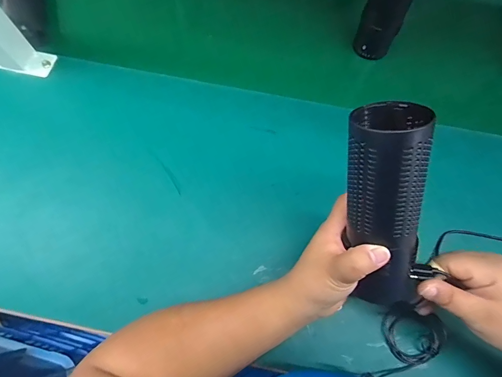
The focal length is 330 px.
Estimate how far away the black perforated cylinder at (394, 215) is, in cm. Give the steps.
Endpoints: (394, 101), (371, 303)
True span ~ 16.0 cm
Span in pixels = sqrt((394 - 371)**2 + (303 - 101)**2) = 203 px
Depth = focal length * true span / span in pixels = 330 * 16.0 / 203 = 26.0 cm
